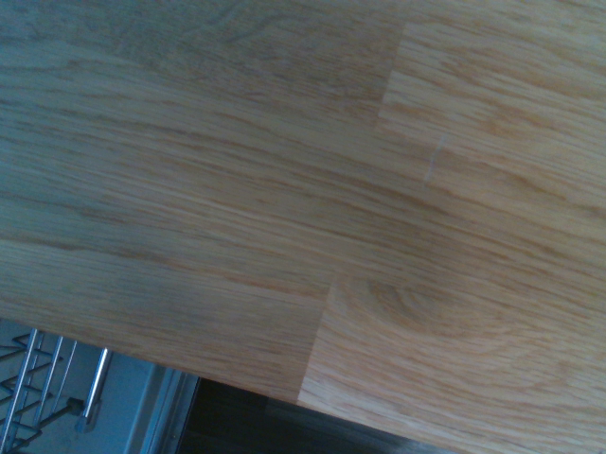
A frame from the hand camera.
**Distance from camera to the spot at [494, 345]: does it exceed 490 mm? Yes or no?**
No.

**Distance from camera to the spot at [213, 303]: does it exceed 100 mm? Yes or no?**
Yes.

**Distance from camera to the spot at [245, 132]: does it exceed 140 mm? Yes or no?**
Yes.

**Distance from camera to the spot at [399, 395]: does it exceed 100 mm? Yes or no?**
Yes.

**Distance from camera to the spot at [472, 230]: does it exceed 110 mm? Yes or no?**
Yes.

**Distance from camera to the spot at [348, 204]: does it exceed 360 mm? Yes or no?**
No.

